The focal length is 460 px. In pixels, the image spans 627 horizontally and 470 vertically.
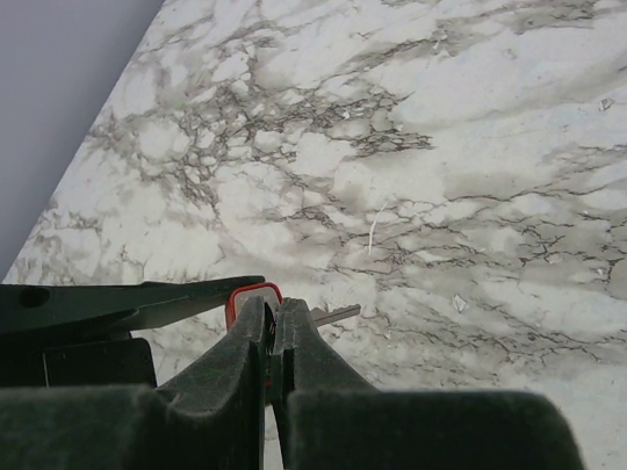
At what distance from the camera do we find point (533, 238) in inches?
10.34

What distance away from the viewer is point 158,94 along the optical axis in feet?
1.95

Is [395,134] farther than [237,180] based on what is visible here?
No

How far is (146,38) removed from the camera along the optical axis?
0.69 meters

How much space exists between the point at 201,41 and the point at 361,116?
321 mm

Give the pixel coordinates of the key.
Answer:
(340, 312)

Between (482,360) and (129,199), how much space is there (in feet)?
1.39

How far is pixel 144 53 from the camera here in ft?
2.21

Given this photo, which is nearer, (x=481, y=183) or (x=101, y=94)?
(x=481, y=183)

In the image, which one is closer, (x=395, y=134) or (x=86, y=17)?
(x=395, y=134)

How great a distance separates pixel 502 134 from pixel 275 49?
0.912ft

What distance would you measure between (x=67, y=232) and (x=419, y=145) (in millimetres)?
463

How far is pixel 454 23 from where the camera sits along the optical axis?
366 mm

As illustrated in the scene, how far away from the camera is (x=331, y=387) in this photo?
77 millimetres

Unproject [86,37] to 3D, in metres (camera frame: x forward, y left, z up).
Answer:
(0.671, 0.337, 0.293)

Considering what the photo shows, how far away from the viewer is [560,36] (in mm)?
310

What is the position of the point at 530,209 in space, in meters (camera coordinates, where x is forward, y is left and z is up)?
(0.271, -0.126, 0.015)

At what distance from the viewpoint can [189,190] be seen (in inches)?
18.27
